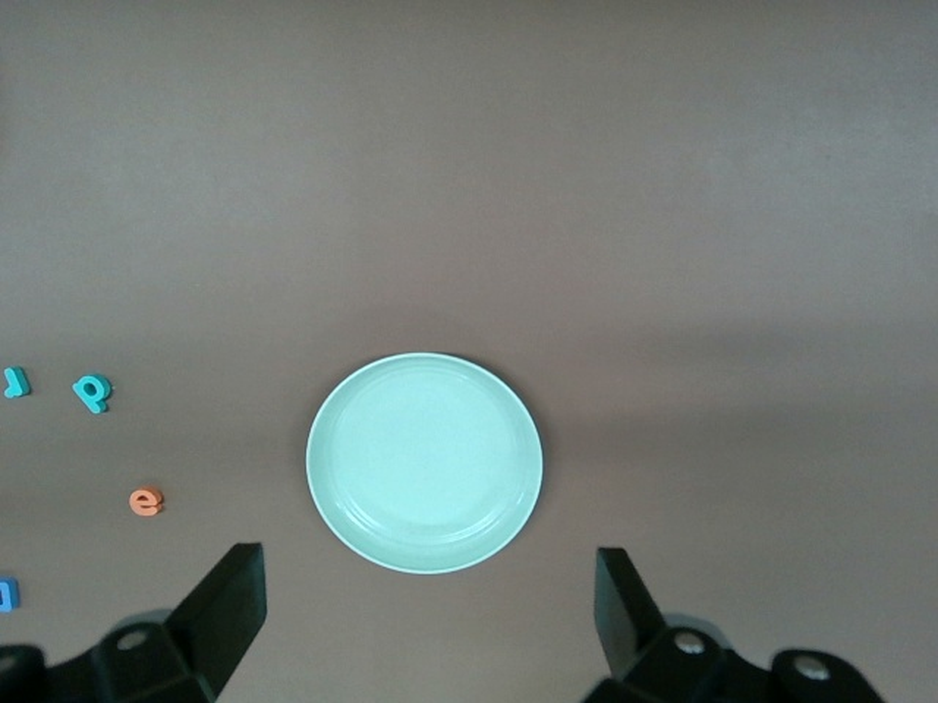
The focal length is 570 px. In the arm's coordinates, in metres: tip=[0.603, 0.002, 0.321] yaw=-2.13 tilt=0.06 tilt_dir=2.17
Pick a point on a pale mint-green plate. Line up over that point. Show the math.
Pale mint-green plate: pixel (425, 462)
Going straight down, the gripper lands at: (465, 363)
Error right in the image ~ -0.035 m
Error up in the image ~ -0.091 m
Image right, in the arm's axes = (cos(yaw), sin(yaw)) = (cos(-2.13), sin(-2.13)) = (-0.531, -0.848)
Image up, in the arm's axes = (-sin(yaw), cos(yaw)) = (0.848, -0.531)
Move = error right * image right + error up * image up = -0.035 * (-0.531, -0.848) + (-0.091) * (0.848, -0.531) = (-0.059, 0.078) m
Goal = tip + move = (0.603, 0.002) + (-0.059, 0.078) = (0.544, 0.080) m
Distance to move = sqrt((-0.059)**2 + 0.078**2) = 0.098 m
Already lined up (within 0.02 m)? 0.098 >= 0.02, so no
